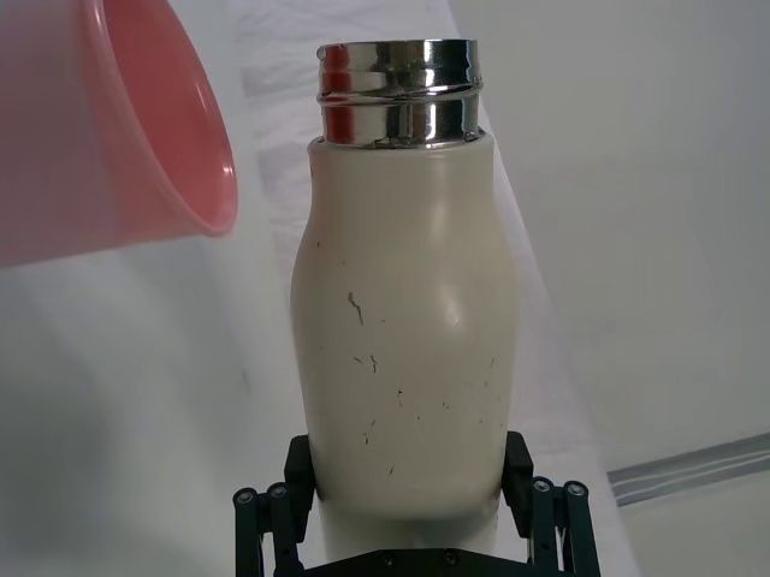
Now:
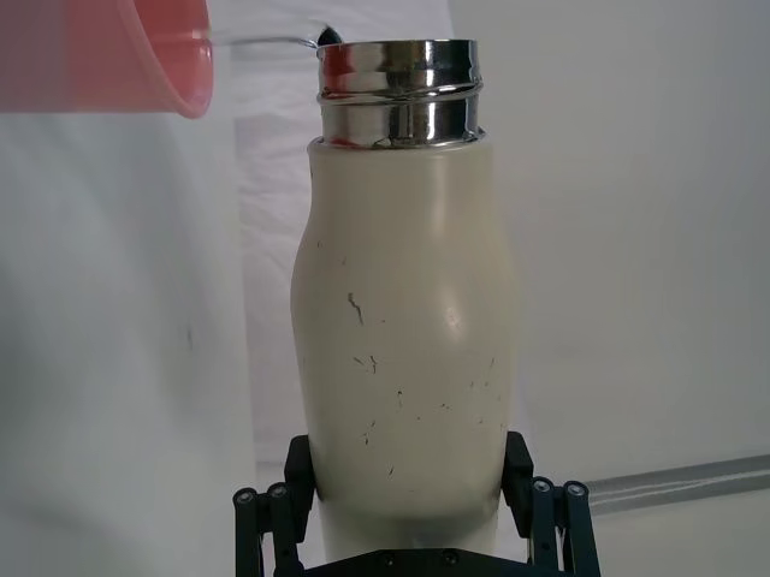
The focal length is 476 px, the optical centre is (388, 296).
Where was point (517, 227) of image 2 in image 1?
[549, 214]
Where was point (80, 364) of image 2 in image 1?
[154, 436]
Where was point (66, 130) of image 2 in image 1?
hidden
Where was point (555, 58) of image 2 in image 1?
[565, 36]
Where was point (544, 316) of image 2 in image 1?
[587, 300]
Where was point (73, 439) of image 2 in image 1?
[159, 504]
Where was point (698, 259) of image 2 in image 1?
[746, 219]
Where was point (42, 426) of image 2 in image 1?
[132, 499]
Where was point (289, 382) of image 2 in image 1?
hidden
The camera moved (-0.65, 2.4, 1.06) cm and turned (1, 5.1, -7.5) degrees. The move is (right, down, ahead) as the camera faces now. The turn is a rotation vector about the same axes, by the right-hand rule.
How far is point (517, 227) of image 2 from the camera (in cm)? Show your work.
Match in image 1: (549, 214)
Lens distortion: small
With the camera's turn undone = (549, 214) rotated by (-1, -5.1, 7.5) degrees = (511, 243)
Disparity in y = 243 − 227 = 16 px
Pixels from centre = 243 − 296 = -53 px
Depth = (focal length × move down − pixels from centre × move ahead) / disparity = (476 × 2.4 − (-53) × 1.06) / 16 = (1142.4 − (-56.18)) / 16 = 1198.58 / 16 = 74.9 cm
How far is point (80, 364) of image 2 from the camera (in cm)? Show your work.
Match in image 1: (154, 436)
Lens distortion: small
With the camera's turn undone = (154, 436) rotated by (-1, -5.1, 7.5) degrees = (79, 416)
Disparity in y = 416 − 364 = 52 px
Pixels from centre = 416 − 296 = 120 px
Depth = (focal length × move down − pixels from centre × move ahead) / disparity = (476 × 2.4 − 120 × 1.06) / 52 = (1142.4 − 127.2) / 52 = 1015.2 / 52 = 19.5 cm
